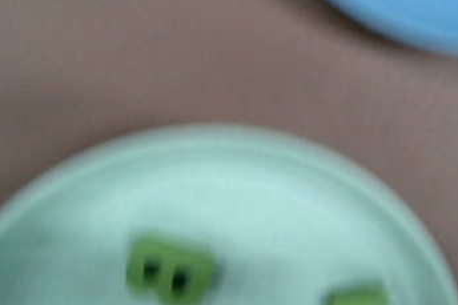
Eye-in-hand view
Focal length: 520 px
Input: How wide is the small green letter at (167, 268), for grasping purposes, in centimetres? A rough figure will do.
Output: 2 centimetres
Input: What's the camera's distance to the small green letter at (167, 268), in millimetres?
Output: 192 millimetres
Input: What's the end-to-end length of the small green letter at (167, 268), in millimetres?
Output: 30 millimetres
